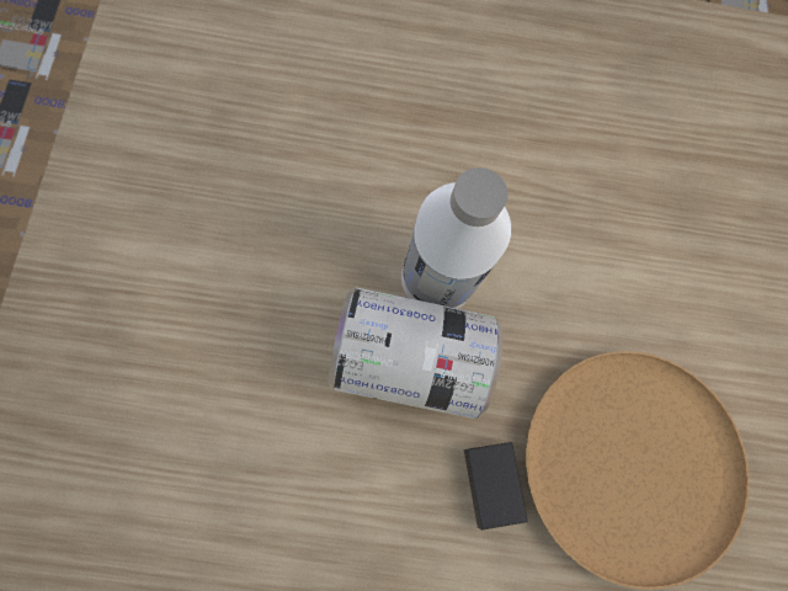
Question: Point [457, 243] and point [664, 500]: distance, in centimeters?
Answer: 26.3 cm

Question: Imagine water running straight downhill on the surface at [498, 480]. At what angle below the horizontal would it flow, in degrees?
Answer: 0°

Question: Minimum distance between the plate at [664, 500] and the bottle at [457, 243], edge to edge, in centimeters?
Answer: 9.0 cm

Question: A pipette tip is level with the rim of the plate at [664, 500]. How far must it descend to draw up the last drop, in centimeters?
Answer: 1.1 cm

